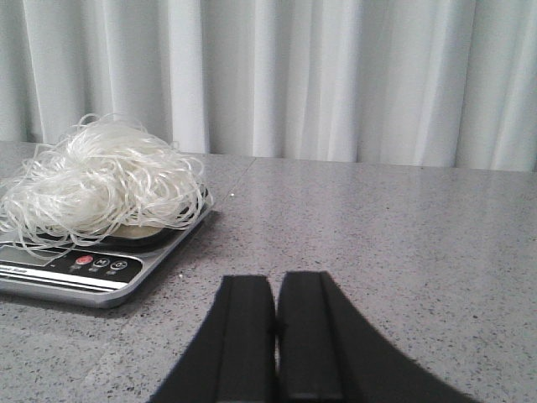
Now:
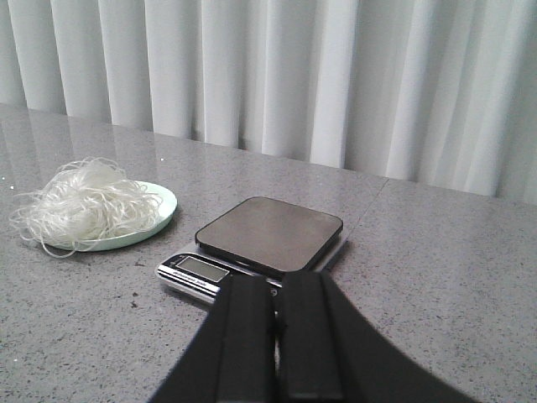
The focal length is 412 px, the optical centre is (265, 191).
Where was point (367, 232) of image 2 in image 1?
[238, 202]
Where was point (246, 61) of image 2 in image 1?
[84, 46]
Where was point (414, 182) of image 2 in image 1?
[281, 158]
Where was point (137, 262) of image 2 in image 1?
out of view
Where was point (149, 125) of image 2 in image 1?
out of view
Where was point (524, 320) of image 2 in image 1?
[399, 251]
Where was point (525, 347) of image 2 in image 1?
[404, 273]
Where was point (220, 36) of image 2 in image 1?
[48, 17]
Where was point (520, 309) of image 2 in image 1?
[393, 243]
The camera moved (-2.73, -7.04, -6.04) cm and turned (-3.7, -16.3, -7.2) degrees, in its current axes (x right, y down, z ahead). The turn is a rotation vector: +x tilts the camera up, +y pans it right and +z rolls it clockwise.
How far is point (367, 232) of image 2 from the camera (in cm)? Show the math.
Match in image 1: (238, 202)
Lens distortion: small
Without the rotation = (238, 202) rotated by (3.7, 16.3, 7.2) degrees = (357, 179)
Disparity in y = 179 − 232 = -53 px
Pixels from centre = 179 − 191 = -12 px
Depth = (focal length × move down − pixels from centre × move ahead) ÷ disparity = (412 × (-7.04) − (-12) × (-6.04)) ÷ (-53) = (-2900.48 − 72.48) ÷ (-53) = -2972.96 ÷ (-53) = 56.1 cm
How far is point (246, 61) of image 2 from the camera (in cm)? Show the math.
Match in image 1: (84, 46)
Lens distortion: small
Without the rotation = (84, 46) rotated by (3.7, 16.3, 7.2) degrees = (228, 13)
Disparity in y = 13 − 61 = -48 px
Pixels from centre = 13 − 191 = -178 px
Depth = (focal length × move down − pixels from centre × move ahead) ÷ disparity = (412 × (-7.04) − (-178) × (-6.04)) ÷ (-48) = (-2900.48 − 1075.12) ÷ (-48) = -3975.6 ÷ (-48) = 82.8 cm
